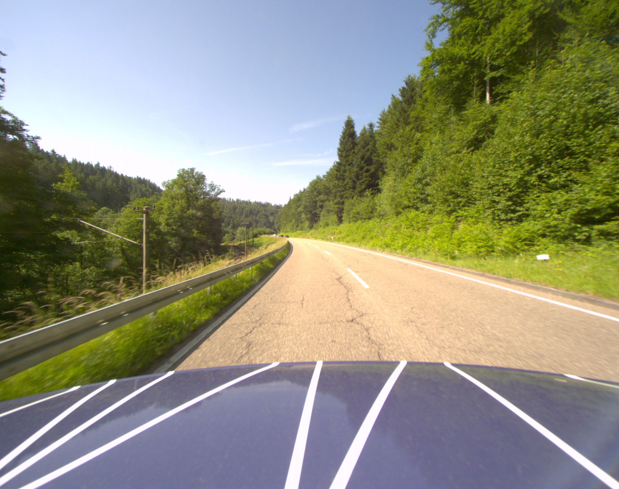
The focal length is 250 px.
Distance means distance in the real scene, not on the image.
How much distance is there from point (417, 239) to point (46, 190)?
32973mm

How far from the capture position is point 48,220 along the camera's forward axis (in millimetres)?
26469

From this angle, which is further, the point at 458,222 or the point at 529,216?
the point at 458,222

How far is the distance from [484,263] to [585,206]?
365cm

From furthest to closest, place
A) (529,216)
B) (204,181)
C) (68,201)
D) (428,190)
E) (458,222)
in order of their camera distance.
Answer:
1. (204,181)
2. (68,201)
3. (428,190)
4. (458,222)
5. (529,216)

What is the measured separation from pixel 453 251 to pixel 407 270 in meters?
3.03

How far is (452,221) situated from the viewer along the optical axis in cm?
1540

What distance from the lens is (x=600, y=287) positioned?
5266mm

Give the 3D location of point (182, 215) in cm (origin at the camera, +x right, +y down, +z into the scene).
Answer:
(-3372, -769, 6763)

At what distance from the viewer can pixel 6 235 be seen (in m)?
20.3

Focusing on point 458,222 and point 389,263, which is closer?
point 389,263

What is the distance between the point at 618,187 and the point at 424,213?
1453cm

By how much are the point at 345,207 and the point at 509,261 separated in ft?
126

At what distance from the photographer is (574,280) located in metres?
5.85

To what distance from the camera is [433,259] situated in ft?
37.9

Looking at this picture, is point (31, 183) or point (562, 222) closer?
point (562, 222)

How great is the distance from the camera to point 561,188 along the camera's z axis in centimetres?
959

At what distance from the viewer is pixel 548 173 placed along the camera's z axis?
9.79 metres

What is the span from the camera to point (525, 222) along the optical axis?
10948 millimetres

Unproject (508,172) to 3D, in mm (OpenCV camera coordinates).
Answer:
(9748, -3509, 11537)

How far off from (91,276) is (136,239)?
19.6 meters

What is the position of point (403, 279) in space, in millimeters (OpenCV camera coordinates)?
(3397, 1245, 8796)

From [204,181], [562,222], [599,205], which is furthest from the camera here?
[204,181]
